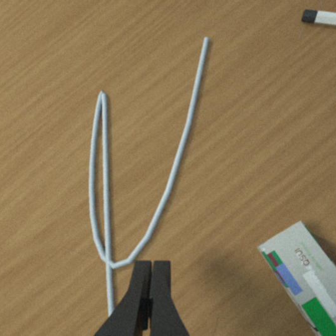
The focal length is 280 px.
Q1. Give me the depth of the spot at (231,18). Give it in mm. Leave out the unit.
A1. 237

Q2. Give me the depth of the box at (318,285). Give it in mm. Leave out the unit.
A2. 148

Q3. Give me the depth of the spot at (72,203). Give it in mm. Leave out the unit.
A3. 220

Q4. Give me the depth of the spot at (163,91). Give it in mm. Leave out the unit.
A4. 231

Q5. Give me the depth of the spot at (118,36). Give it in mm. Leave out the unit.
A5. 259

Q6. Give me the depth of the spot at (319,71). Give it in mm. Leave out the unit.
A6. 205

